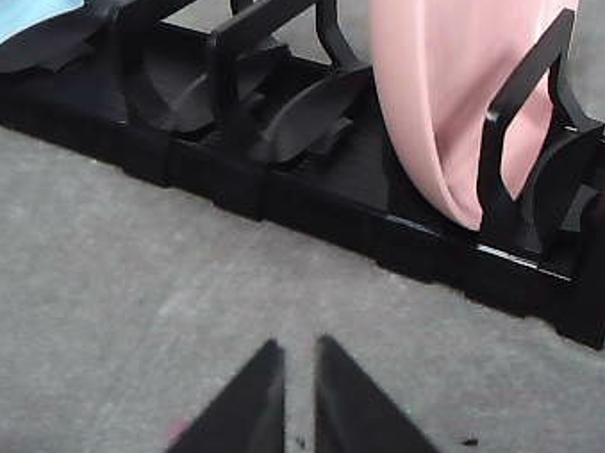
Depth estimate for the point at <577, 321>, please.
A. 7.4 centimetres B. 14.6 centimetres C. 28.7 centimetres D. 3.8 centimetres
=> C.
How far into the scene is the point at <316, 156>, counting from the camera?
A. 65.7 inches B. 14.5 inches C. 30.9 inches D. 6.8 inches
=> B.
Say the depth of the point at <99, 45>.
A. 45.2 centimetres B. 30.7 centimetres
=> A.
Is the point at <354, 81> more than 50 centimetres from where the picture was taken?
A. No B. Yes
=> A.
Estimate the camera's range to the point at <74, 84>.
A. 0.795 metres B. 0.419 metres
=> B.
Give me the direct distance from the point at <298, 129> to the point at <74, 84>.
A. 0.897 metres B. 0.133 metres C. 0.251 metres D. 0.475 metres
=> B.
